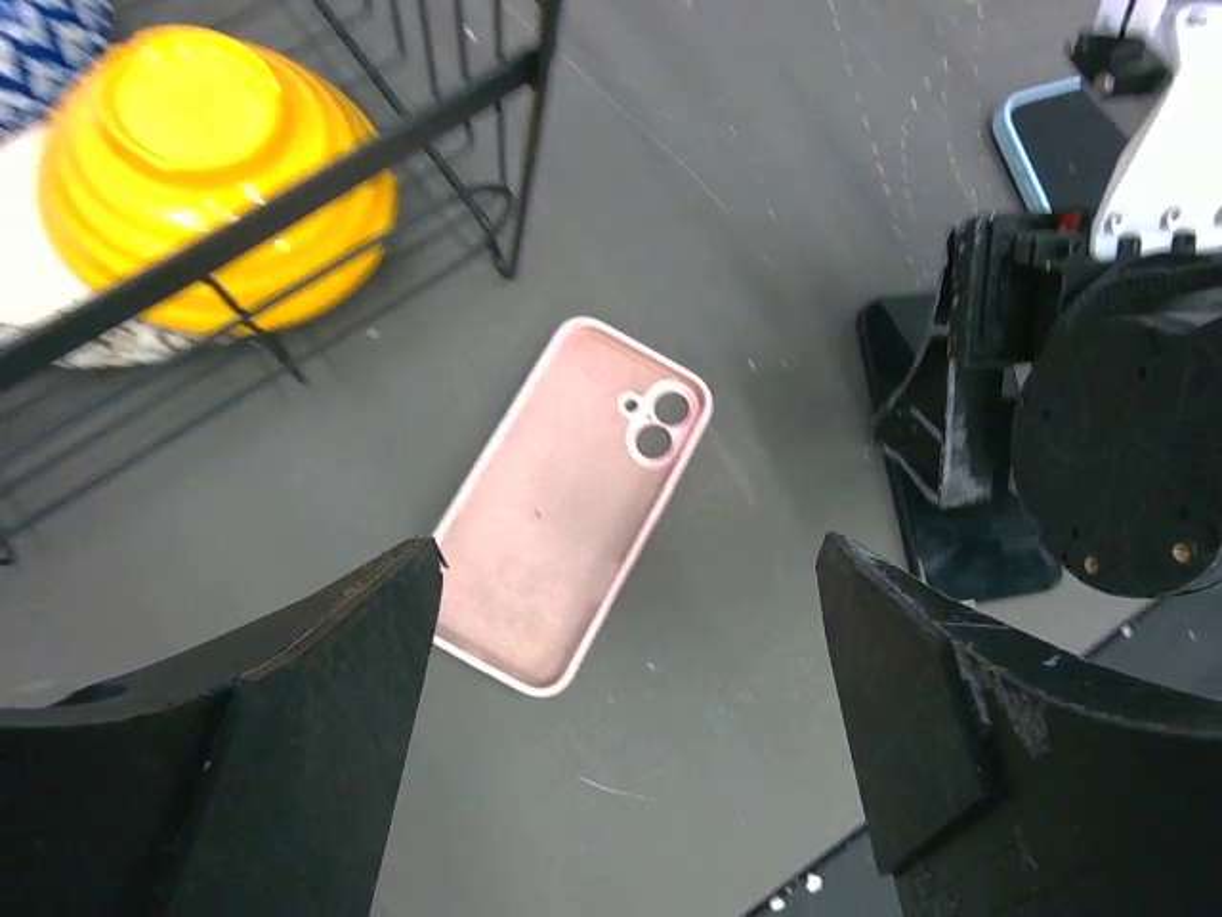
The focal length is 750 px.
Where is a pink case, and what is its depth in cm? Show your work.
Position in the image: (573, 507)
Opposite edges: (471, 665), (643, 344)
Size in the image = sqrt((643 - 471)^2 + (665 - 344)^2) = 364 px
Actual size: about 15.5 cm
Depth = focal length * actual size / size in the image = 750 * 15.5 / 364 = 31.9 cm
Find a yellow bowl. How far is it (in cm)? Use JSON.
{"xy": [210, 172], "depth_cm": 24.4}
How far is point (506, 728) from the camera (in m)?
0.297
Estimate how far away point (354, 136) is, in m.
0.285
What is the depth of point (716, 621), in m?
0.317
